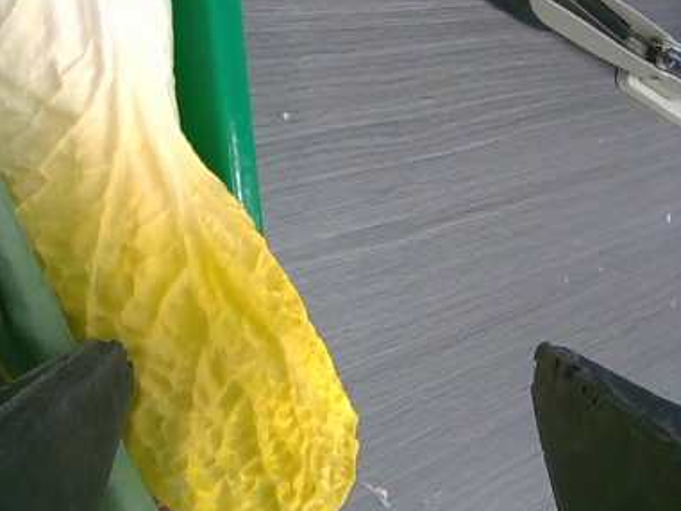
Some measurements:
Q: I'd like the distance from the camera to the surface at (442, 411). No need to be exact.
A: about 0.36 m
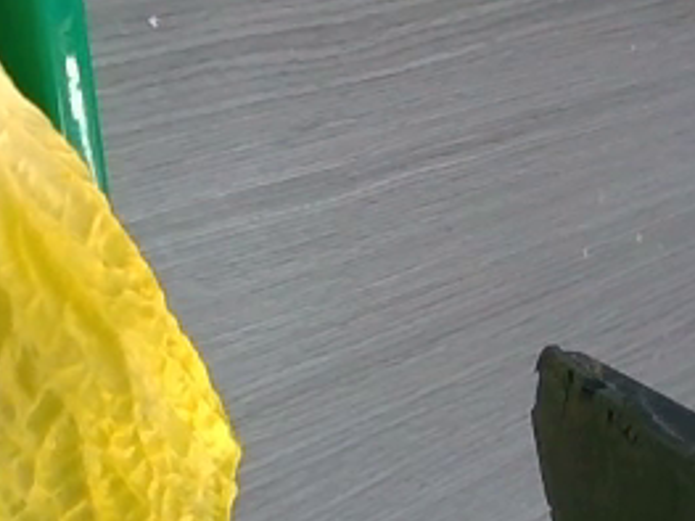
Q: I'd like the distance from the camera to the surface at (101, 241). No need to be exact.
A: about 0.20 m
